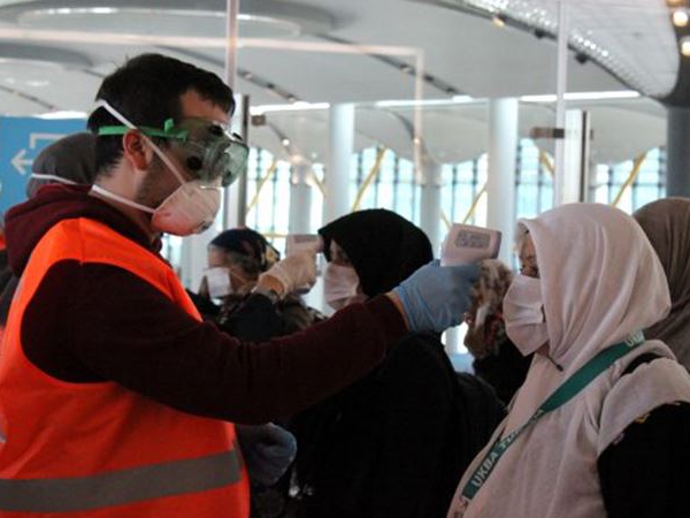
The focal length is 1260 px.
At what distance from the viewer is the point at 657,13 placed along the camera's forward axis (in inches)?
273

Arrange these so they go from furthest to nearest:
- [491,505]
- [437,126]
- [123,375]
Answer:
[437,126], [491,505], [123,375]

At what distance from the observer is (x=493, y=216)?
706 cm

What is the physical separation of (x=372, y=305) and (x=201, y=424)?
1.18ft

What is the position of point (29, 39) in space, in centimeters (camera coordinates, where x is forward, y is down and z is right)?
(695, -120, -172)

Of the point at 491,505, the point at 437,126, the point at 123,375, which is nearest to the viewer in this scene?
the point at 123,375

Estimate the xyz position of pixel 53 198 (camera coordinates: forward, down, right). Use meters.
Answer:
(2.28, -0.11, -0.52)

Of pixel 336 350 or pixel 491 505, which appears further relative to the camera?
pixel 491 505

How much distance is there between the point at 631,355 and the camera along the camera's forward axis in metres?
2.40

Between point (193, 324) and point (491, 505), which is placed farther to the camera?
point (491, 505)

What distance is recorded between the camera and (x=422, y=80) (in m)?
7.05

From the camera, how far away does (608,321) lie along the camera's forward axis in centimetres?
244

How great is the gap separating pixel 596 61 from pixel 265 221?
2.02m

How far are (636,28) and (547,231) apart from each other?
15.6ft

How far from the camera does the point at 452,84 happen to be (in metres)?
6.99

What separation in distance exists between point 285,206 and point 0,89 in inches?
68.0

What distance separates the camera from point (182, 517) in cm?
215

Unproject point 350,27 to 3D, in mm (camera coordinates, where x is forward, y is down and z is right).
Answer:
(7025, -1287, 29)

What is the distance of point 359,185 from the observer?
7.09 meters

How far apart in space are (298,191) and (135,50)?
46.0 inches

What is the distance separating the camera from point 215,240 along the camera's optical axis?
214 inches

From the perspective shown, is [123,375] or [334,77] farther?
[334,77]

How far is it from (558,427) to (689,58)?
5067 mm
